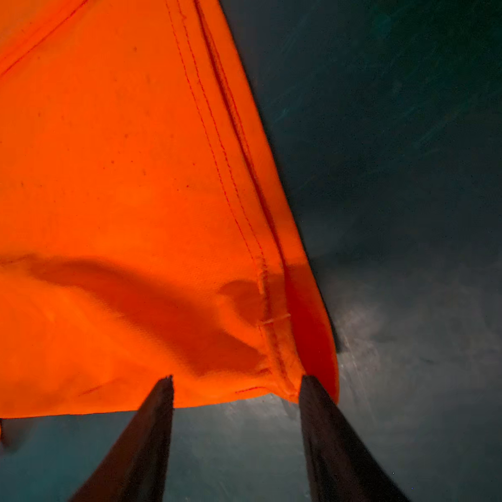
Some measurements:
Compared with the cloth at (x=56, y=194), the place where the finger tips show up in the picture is lower.
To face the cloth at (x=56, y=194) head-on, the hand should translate 11.8 centimetres to the left and 2.4 centimetres up.
